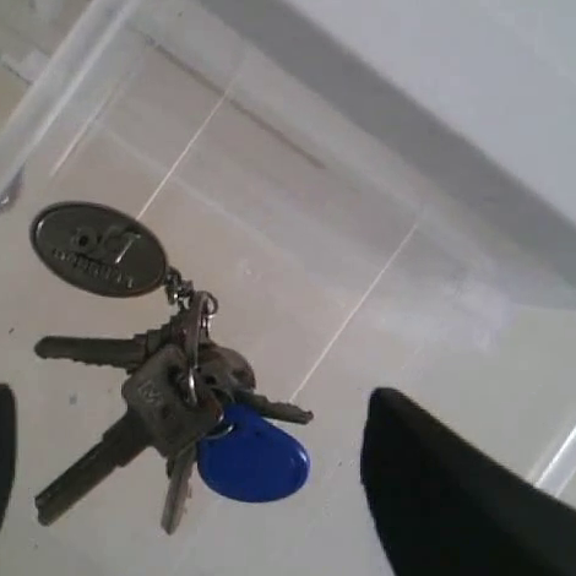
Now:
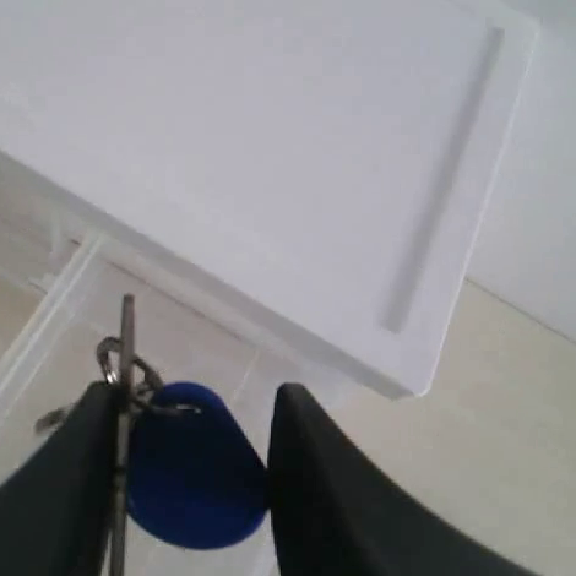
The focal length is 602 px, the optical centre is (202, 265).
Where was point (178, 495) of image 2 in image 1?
moved
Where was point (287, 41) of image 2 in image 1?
out of view
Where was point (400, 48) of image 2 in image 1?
out of view
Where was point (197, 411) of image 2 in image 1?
moved
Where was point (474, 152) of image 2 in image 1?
out of view
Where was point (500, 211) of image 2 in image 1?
out of view
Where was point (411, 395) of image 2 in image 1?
out of view
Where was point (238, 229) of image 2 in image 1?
out of view
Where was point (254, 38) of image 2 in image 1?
out of view
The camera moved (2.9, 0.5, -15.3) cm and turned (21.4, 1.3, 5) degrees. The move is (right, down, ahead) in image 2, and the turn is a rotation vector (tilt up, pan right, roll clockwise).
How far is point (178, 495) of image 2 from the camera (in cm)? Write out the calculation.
In image 1: it moved, so can't triangulate
Depth by eye ≈ 11.1 cm
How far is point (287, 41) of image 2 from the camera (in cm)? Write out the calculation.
In image 1: out of view, so can't triangulate
Depth by eye ≈ 31.6 cm
